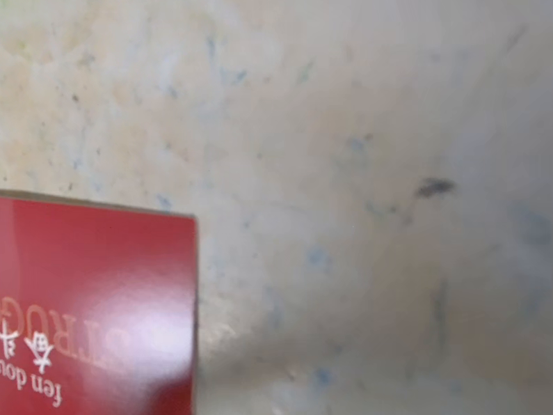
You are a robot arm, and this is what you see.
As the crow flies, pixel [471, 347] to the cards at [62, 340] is 81 millimetres.
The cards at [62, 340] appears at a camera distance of 101 millimetres.
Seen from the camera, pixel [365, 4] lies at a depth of 73 millimetres.
